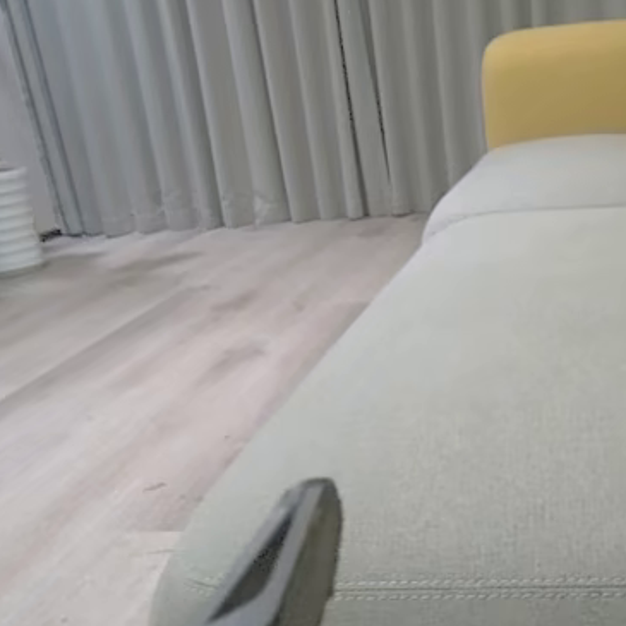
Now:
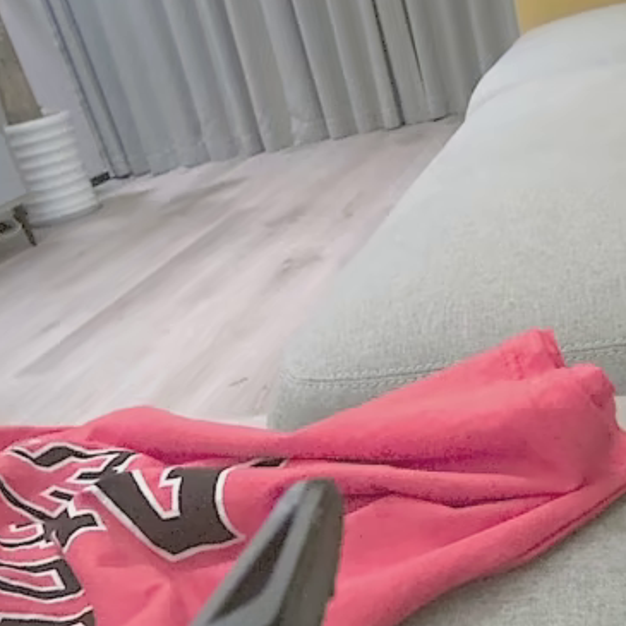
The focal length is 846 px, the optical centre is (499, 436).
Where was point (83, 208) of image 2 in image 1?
[27, 265]
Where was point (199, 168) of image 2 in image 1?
[155, 236]
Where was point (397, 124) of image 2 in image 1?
[360, 215]
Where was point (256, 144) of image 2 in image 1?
[216, 219]
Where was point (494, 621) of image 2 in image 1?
out of view
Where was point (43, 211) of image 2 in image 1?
out of view
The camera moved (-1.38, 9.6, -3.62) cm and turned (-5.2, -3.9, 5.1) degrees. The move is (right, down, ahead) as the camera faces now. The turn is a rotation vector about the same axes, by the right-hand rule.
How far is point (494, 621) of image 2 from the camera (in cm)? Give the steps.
In image 1: out of view, so can't triangulate
Estimated depth ≈ 24.9 cm
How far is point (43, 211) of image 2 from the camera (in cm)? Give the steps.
In image 1: out of view, so can't triangulate
Estimated depth ≈ 304.5 cm
